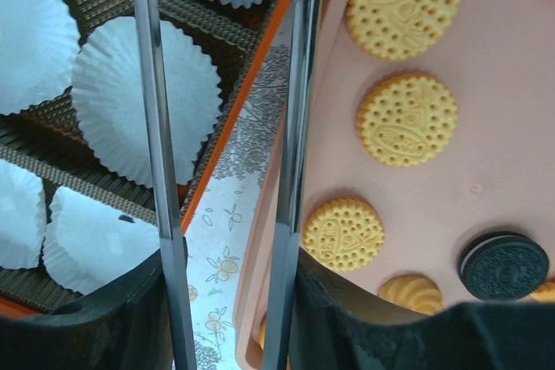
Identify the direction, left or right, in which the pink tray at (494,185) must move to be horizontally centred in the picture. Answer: left
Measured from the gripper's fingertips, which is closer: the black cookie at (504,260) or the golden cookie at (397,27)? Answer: the golden cookie
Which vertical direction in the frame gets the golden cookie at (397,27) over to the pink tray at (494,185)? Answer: down
